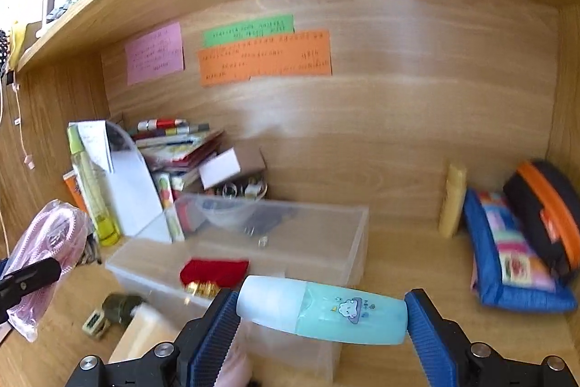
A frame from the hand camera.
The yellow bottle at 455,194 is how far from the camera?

32.8 centimetres

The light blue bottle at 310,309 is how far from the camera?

10.5 centimetres

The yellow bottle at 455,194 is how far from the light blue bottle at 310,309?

29.1 centimetres

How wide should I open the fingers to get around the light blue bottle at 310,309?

2.2 centimetres

